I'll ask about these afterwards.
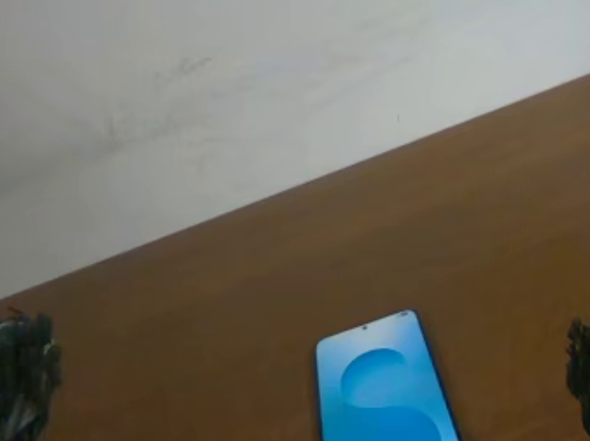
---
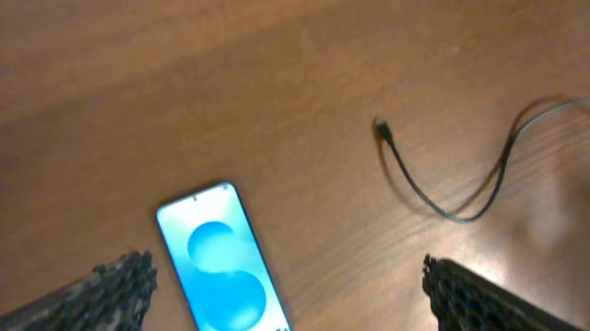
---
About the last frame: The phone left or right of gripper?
left

